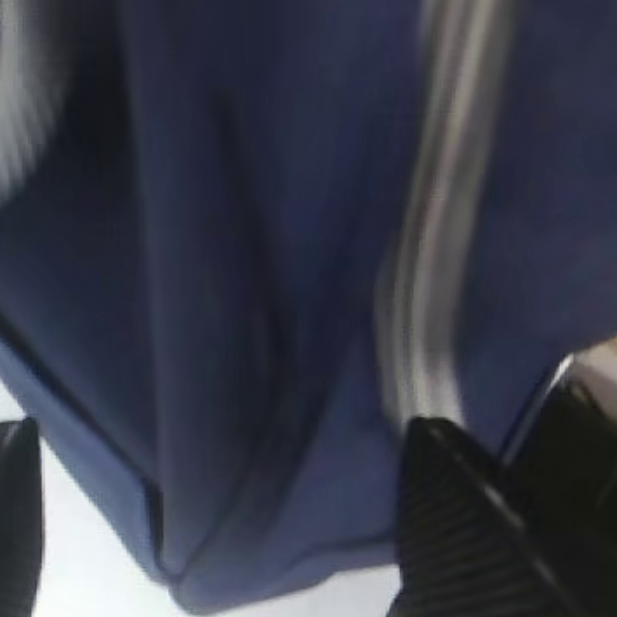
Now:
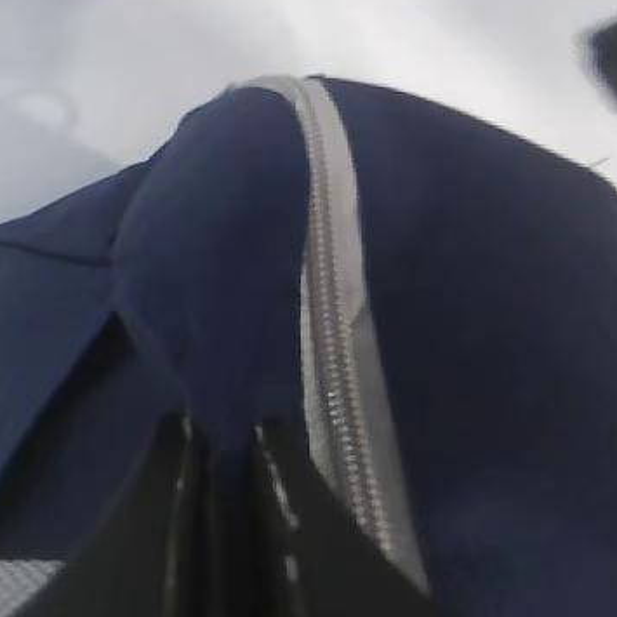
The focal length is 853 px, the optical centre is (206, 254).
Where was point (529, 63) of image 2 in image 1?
out of view
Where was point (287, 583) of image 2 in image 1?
on the gripper
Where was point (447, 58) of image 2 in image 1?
out of view
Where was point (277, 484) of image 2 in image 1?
on the gripper
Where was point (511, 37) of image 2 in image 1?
out of view
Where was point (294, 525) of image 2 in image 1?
on the gripper
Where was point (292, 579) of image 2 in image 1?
on the gripper
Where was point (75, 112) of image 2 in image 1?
out of view
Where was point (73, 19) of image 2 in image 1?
out of view
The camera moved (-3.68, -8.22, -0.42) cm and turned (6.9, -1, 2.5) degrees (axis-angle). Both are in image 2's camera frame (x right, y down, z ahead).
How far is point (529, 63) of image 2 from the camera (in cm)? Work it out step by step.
Same point in image 1: out of view, so can't triangulate
Depth ~ 37.3 cm
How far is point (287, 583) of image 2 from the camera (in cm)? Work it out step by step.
Same point in image 1: it moves with the camera, so can't triangulate
Depth ~ 8.0 cm
